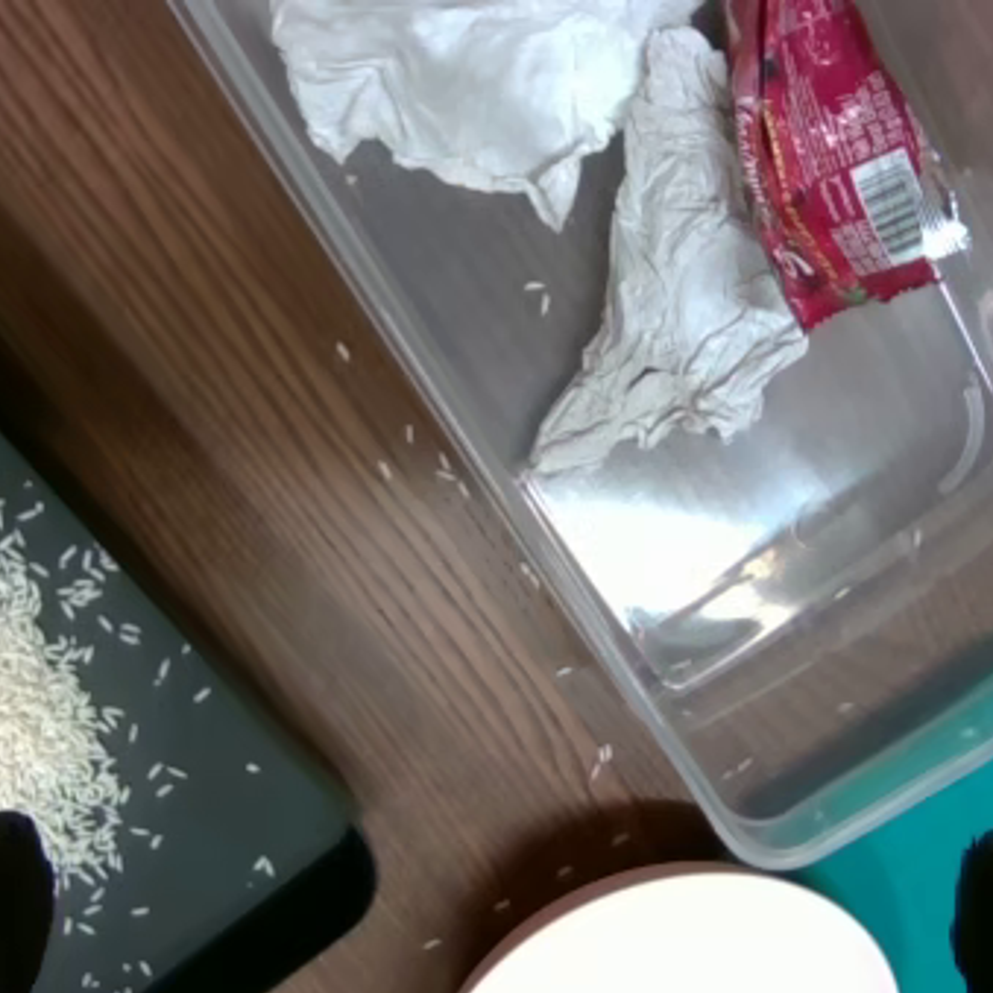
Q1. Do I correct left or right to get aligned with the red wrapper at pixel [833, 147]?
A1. right

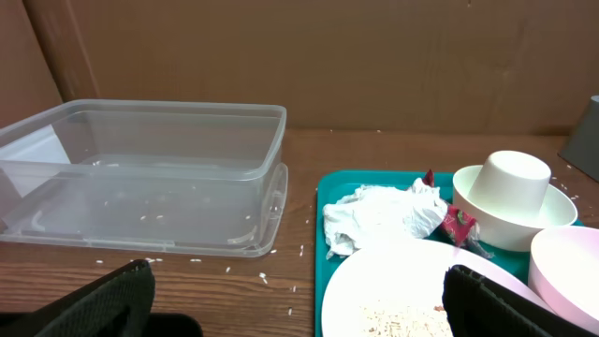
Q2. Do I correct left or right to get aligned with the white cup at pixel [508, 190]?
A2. right

